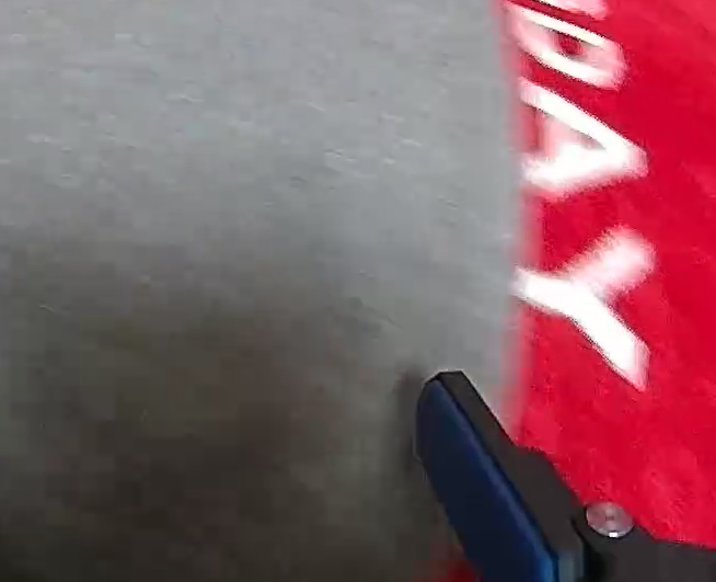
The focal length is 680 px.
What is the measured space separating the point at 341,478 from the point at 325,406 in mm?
14

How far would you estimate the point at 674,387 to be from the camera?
0.145 metres

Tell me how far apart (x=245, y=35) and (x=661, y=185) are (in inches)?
4.70

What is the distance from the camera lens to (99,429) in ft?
0.360

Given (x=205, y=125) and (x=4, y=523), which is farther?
(x=205, y=125)

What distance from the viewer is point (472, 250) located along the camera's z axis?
0.475ft

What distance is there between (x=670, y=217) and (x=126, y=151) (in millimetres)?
139

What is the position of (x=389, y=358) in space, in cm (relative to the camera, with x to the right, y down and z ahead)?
(0.6, 1.3, 12.9)

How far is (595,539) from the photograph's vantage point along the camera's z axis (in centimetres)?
8.1

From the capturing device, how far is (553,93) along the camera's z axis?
0.583ft

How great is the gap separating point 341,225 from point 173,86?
5.1 cm

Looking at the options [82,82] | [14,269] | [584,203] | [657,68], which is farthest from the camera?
[657,68]

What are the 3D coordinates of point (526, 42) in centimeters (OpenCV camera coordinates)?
(5.3, -7.1, 18.8)

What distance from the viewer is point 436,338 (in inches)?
5.26

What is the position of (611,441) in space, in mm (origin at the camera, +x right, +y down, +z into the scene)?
(56, 33, 136)

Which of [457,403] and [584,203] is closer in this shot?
[457,403]

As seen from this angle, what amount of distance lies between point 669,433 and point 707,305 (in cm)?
3.8

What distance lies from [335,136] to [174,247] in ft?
0.151

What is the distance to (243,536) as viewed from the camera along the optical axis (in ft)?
0.361

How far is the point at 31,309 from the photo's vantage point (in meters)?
0.114

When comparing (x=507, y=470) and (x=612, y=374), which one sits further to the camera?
(x=612, y=374)

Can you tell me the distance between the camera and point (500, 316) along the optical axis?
0.459 ft

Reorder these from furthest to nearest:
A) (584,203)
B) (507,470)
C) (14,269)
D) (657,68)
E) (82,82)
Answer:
(657,68), (584,203), (82,82), (14,269), (507,470)
